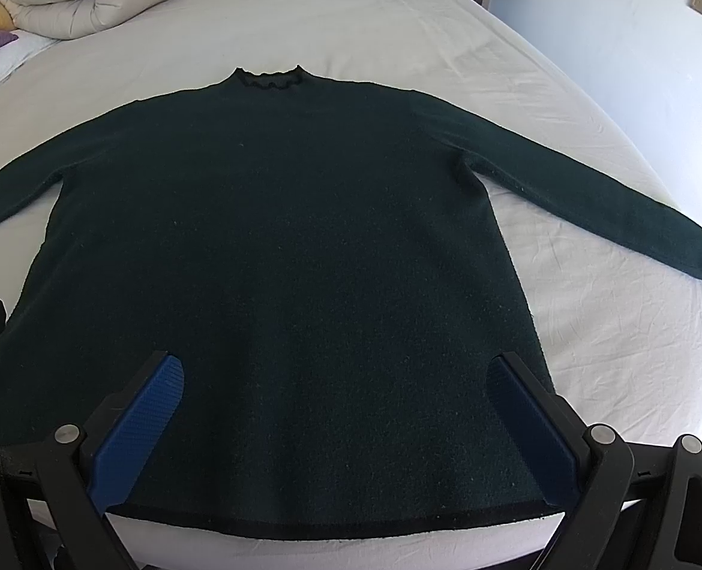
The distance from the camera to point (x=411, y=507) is 0.21 m.
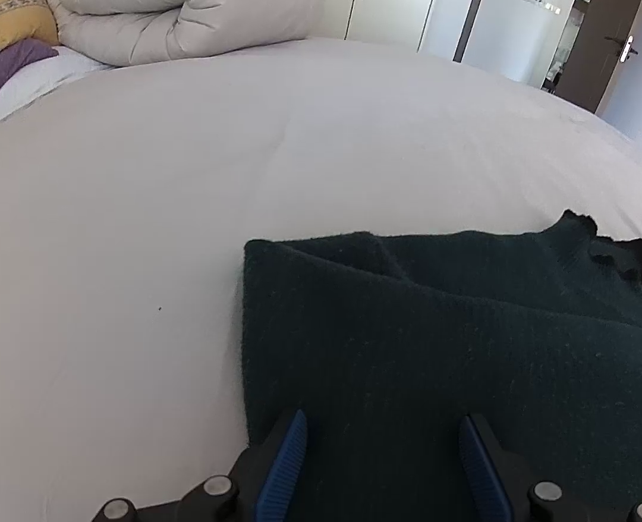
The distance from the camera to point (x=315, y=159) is 0.29 m.
